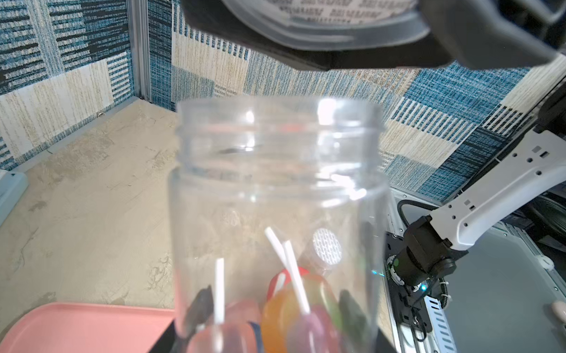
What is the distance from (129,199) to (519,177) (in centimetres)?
62.0

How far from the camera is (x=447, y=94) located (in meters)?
0.571

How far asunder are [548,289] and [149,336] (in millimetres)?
914

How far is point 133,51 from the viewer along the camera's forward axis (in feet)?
2.006

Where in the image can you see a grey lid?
(319,6)

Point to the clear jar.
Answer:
[278,169]

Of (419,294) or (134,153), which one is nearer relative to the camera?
(419,294)

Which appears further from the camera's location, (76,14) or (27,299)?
(76,14)

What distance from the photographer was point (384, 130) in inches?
25.47

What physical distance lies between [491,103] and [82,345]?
0.867 metres

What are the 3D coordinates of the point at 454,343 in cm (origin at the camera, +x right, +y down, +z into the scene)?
(31.0, 28.4, 44.5)

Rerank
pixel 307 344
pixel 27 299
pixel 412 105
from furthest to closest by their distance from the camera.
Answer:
pixel 412 105, pixel 27 299, pixel 307 344

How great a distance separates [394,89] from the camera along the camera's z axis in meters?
0.578

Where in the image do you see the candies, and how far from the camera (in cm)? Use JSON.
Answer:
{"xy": [289, 315], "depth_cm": 5.3}

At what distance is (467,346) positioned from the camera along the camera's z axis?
44.9 centimetres

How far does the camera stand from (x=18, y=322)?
0.268m

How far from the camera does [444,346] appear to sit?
0.435 m

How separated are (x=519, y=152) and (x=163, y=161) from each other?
0.626m

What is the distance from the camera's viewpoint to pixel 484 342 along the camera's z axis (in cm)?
46.7

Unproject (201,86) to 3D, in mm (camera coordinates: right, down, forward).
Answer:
(-232, -239, 653)
